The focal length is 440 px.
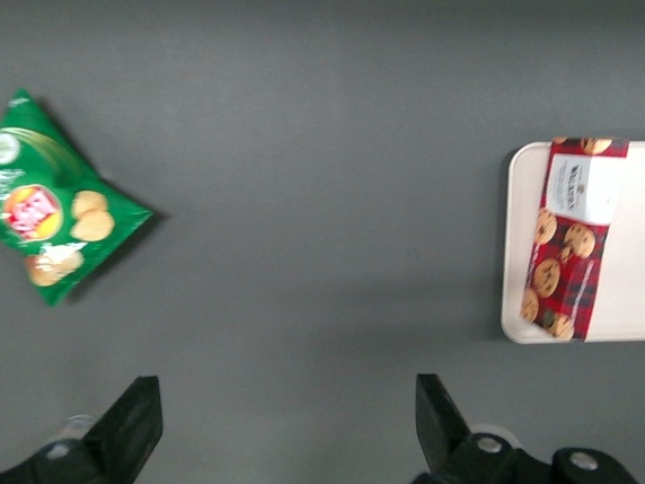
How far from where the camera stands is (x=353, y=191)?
1.796ft

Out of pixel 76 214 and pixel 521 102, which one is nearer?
pixel 76 214

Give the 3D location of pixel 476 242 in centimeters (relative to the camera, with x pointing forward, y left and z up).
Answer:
(56.7, -19.9, 0.0)

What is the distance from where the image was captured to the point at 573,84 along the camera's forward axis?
54.4 centimetres

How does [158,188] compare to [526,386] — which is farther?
[526,386]

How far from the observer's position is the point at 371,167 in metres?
0.54

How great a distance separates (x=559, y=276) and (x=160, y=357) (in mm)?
502

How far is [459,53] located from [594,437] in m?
0.56

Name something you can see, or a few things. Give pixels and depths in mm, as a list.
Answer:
- tray (641, 299): 588 mm

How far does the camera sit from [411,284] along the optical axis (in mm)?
574

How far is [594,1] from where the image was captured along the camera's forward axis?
1.728ft

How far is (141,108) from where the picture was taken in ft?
1.70

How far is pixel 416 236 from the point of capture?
1.844 ft

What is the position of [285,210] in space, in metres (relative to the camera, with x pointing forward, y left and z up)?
(0.546, 0.046, 0.040)

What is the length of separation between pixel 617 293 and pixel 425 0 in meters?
0.45

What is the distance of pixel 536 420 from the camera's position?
2.016 ft

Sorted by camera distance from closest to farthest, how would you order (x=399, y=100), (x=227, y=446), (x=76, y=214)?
(x=76, y=214), (x=399, y=100), (x=227, y=446)

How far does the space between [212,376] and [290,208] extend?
24.5 cm
